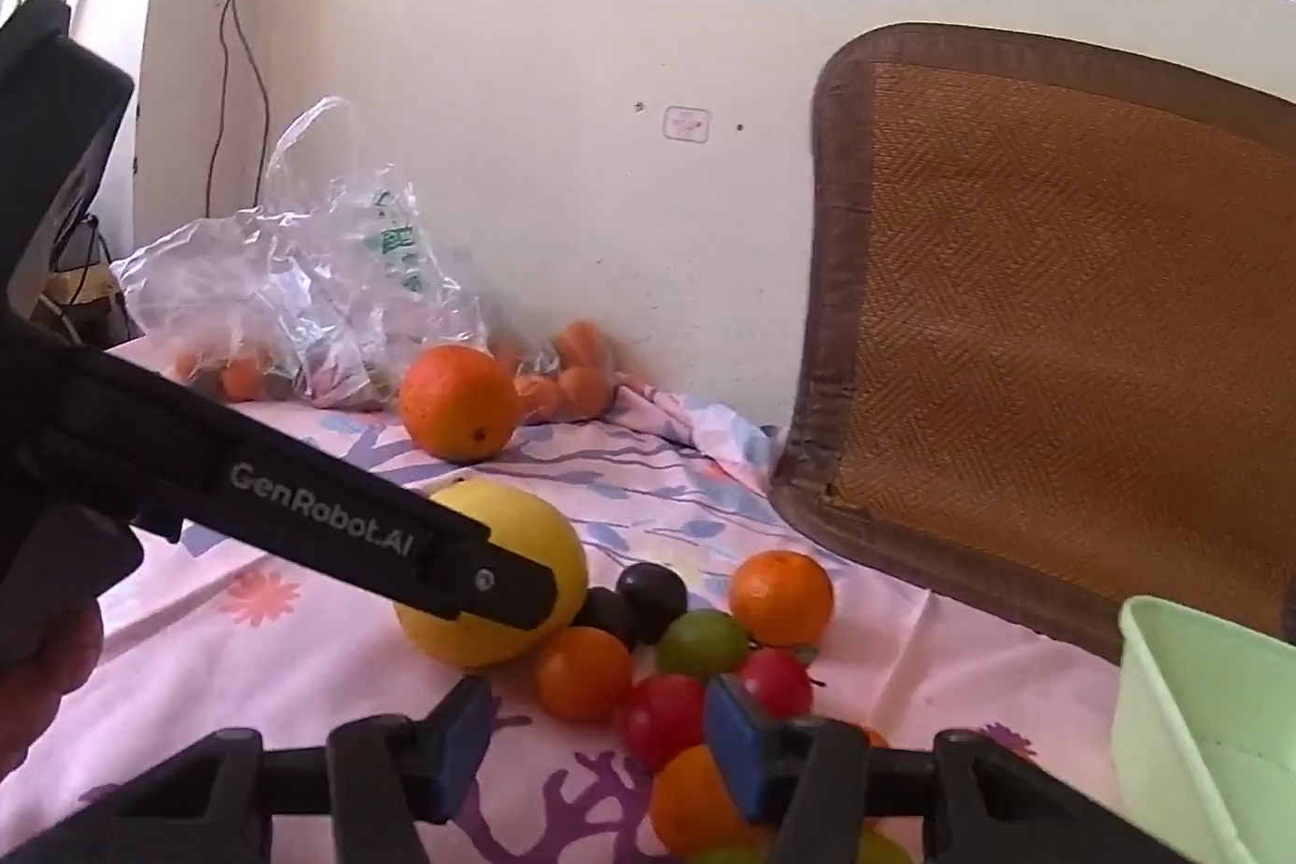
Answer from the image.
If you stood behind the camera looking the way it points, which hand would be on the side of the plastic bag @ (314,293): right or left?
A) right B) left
B
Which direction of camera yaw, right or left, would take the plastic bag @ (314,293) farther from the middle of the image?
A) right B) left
A
